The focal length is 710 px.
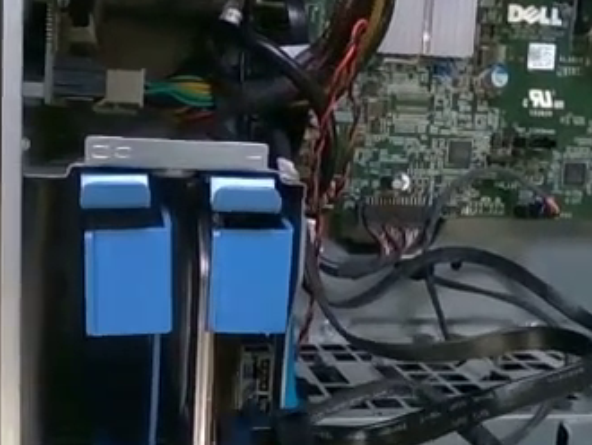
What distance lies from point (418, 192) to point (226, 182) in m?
0.176

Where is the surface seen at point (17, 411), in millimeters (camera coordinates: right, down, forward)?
(-62, 42, 151)

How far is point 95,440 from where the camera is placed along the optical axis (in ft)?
0.833

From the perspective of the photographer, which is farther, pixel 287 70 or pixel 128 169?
pixel 287 70

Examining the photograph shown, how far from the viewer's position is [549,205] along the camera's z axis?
1.092ft

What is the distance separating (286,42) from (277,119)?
0.036 m

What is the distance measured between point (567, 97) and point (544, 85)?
0.044ft

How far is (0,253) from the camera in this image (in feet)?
0.477

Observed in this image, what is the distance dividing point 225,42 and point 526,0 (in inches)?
5.88

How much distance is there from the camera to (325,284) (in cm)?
33.0

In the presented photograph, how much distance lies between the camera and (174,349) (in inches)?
7.63

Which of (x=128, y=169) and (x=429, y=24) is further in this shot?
(x=429, y=24)

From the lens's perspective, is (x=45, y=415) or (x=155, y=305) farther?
(x=45, y=415)

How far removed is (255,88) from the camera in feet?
0.825

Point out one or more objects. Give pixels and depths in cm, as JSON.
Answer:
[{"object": "disk", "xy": [252, 264], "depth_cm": 17.5}]

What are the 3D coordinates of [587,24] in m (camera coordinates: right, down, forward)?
(0.128, -0.088, 0.332)

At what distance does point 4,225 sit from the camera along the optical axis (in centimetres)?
14.5

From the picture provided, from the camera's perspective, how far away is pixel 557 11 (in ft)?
1.103
